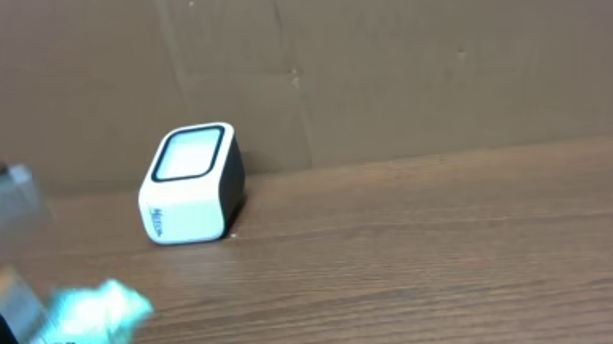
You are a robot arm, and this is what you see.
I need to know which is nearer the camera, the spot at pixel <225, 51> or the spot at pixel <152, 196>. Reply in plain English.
Should be the spot at pixel <152, 196>.
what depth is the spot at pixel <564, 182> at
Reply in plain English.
That's 49.2 centimetres.
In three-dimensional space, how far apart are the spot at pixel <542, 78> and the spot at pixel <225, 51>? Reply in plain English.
Around 36.1 centimetres, point to point.
